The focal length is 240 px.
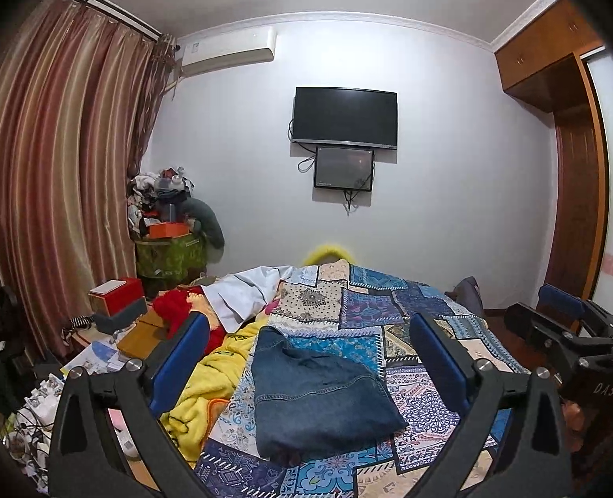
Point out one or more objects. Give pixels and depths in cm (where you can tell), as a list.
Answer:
- yellow blanket (206, 385): 38.4 cm
- patchwork bedspread (387, 306): 85.3 cm
- wardrobe (576, 187)
- TV (343, 117): 153.1 cm
- white garment (245, 294): 86.9 cm

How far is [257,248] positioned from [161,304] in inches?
50.45

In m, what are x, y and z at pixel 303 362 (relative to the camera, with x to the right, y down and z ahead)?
(-0.007, 0.251, 0.495)

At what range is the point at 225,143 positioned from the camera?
174.3cm

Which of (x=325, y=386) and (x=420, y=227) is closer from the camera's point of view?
(x=325, y=386)

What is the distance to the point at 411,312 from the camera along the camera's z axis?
743 millimetres

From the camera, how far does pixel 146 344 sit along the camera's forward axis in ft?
2.014

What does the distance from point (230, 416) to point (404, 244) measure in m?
1.676

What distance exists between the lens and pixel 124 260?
1457 mm

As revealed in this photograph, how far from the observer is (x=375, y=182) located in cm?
167.0

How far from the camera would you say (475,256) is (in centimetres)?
166.3

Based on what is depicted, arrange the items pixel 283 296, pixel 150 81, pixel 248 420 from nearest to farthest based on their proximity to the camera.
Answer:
pixel 248 420 → pixel 283 296 → pixel 150 81

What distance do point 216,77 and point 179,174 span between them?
3.034ft

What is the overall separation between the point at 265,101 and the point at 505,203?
85.04 inches

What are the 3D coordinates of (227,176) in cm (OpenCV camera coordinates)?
(-63.0, -57.2, 180.4)

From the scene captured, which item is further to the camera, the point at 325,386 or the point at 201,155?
the point at 201,155

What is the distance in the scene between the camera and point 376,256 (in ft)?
5.886

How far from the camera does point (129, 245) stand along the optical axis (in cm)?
148.1
